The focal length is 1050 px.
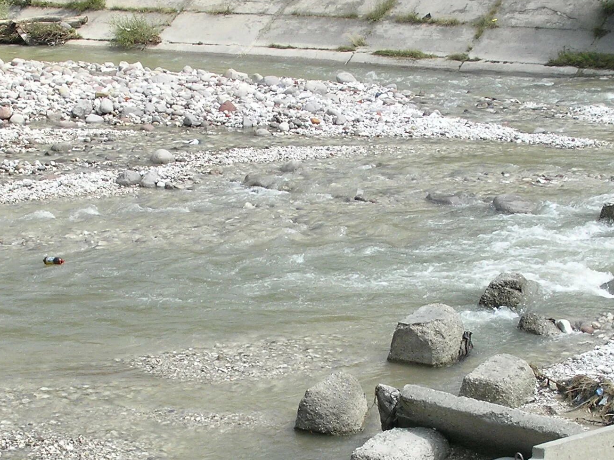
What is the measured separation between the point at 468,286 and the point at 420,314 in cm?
190

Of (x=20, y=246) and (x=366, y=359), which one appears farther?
(x=20, y=246)

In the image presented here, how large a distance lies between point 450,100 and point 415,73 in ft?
11.5

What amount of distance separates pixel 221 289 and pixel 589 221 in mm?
4994

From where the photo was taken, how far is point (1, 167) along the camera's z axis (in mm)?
15511

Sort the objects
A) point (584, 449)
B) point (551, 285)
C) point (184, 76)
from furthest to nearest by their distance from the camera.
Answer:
1. point (184, 76)
2. point (551, 285)
3. point (584, 449)

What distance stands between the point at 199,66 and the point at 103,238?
13336 mm

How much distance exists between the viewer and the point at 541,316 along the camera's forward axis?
32.0 feet

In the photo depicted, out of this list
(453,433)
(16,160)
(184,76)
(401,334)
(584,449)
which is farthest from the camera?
(184,76)

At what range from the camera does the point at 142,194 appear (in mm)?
14427

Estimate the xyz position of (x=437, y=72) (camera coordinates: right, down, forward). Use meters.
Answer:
(3.03, -3.65, 24.44)

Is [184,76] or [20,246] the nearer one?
[20,246]

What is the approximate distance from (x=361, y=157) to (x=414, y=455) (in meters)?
9.97

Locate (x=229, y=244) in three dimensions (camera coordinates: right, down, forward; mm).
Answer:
(-918, 168, 12319)

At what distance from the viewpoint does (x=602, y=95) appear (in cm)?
2121

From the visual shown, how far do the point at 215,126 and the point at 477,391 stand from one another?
1150cm

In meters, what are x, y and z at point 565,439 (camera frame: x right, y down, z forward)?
(1.43, 1.16, 5.81)

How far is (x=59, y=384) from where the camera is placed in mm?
8605

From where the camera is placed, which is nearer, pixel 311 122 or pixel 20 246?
pixel 20 246

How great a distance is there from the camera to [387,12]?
89.9ft

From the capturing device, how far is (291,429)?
7.85 m

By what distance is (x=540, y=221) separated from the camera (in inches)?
516

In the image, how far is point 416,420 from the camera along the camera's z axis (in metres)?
7.40
